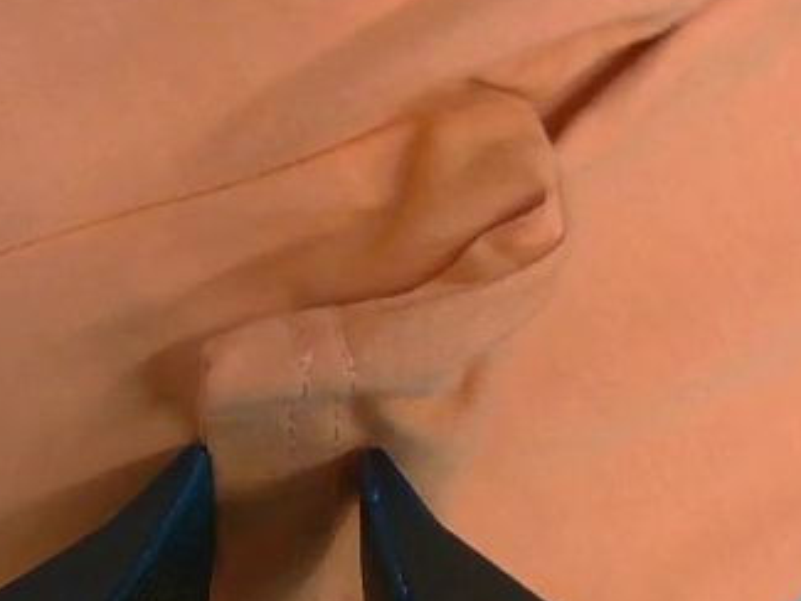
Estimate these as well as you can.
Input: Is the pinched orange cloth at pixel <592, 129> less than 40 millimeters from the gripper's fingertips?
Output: no
